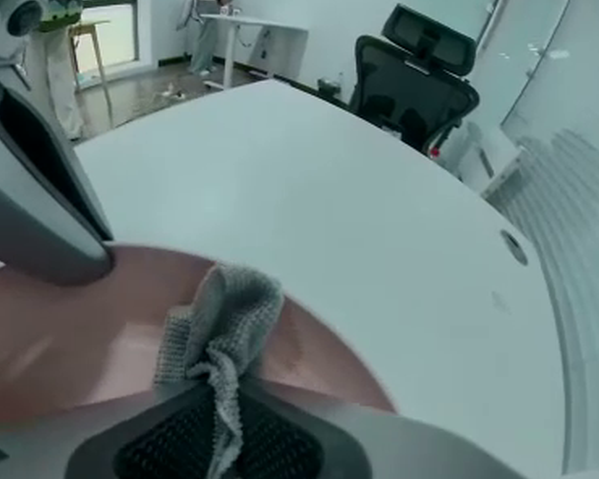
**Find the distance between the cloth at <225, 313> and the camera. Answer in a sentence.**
Its depth is about 10.3 cm.

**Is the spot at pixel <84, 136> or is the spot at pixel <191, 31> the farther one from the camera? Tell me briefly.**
The spot at pixel <191, 31>.

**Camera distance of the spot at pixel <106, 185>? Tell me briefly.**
Close to 15.8 cm.

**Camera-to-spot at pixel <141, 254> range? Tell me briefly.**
Close to 9.9 cm.

